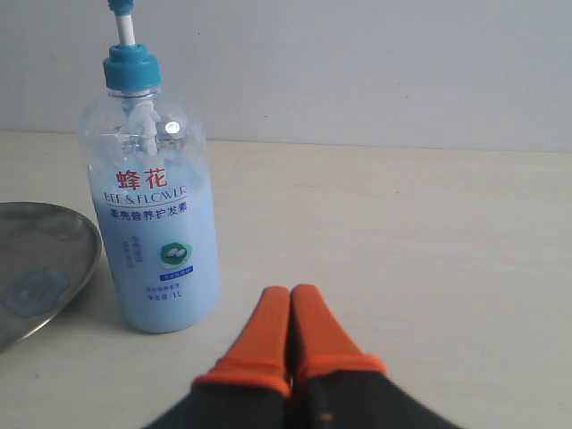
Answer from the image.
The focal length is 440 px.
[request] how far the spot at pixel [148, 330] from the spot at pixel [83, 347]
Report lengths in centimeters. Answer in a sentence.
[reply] The segment joining the spot at pixel [148, 330] and the spot at pixel [83, 347] has a length of 5.0 cm.
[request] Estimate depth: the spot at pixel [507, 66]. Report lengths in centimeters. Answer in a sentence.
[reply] The distance between the lens and the spot at pixel [507, 66] is 60.3 cm.
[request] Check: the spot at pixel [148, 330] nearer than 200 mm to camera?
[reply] no
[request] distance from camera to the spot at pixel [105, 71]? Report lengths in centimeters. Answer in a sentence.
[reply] The estimated depth of the spot at pixel [105, 71] from the camera is 28.8 cm.
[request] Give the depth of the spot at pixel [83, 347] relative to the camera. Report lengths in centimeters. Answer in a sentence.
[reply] The range from the camera to the spot at pixel [83, 347] is 35.2 cm.
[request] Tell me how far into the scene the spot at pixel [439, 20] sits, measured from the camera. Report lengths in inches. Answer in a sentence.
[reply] From the viewpoint of this photo, the spot at pixel [439, 20] is 22.9 in away.
